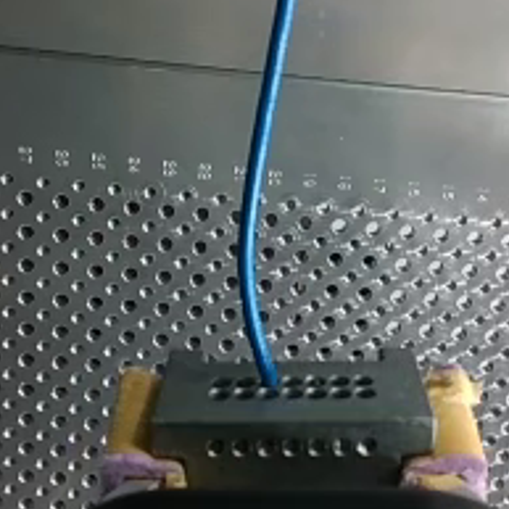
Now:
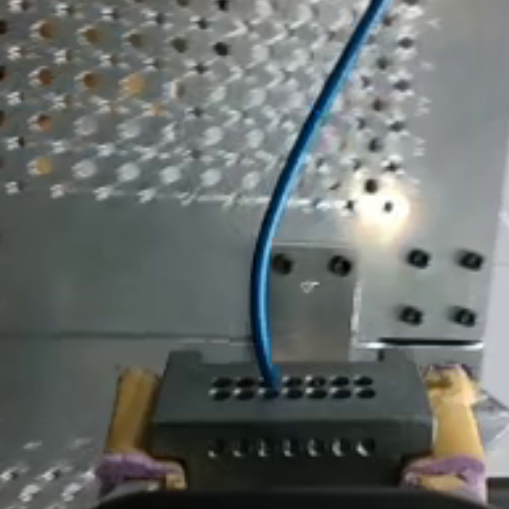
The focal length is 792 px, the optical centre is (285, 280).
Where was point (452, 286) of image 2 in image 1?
out of view
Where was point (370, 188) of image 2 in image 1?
out of view
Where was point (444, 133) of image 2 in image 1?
out of view
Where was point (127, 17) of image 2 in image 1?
out of view
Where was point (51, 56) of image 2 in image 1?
out of view
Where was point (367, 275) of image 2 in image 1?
out of view
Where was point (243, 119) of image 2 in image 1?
out of view
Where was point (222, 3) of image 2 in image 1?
out of view
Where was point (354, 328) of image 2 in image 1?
out of view
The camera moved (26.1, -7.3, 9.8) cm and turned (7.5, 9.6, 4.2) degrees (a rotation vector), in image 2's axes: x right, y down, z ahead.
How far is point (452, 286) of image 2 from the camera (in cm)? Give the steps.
Match in image 1: out of view, so can't triangulate
Estimated depth: about 42.9 cm
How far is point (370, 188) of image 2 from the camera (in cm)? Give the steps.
Match in image 1: out of view, so can't triangulate
Estimated depth: about 41.0 cm
